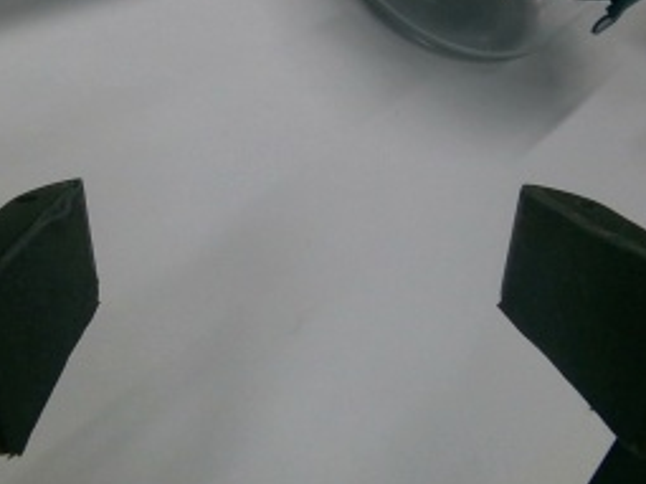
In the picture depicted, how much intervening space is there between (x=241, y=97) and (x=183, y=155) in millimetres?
40

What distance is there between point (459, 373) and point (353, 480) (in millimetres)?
54

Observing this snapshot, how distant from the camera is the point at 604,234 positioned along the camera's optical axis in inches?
3.52

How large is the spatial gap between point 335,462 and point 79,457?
0.071 meters

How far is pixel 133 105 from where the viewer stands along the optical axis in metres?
0.197

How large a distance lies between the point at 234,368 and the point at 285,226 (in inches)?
2.17

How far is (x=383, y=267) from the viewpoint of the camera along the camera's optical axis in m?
0.203

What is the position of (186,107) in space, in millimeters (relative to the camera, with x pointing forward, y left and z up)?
(205, 53, 52)

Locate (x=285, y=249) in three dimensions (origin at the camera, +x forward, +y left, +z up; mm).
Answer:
(191, 14, -3)

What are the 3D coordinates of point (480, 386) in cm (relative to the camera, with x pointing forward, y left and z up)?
(19.3, -5.2, -4.9)

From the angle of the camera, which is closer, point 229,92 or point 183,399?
point 183,399

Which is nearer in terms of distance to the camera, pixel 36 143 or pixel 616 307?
pixel 616 307

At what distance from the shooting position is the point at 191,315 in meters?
0.166

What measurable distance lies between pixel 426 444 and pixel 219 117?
13.6 cm

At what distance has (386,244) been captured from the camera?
0.209 metres

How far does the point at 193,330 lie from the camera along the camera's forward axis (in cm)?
16.5

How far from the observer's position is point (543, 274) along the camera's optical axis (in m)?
0.102

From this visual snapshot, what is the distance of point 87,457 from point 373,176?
0.472ft

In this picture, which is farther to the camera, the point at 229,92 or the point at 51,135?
the point at 229,92

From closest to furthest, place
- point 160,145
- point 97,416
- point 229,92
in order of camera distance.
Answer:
point 97,416 < point 160,145 < point 229,92

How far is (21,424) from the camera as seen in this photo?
7.5 centimetres

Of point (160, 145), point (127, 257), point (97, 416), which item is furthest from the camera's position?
point (160, 145)

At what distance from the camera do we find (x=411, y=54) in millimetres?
273
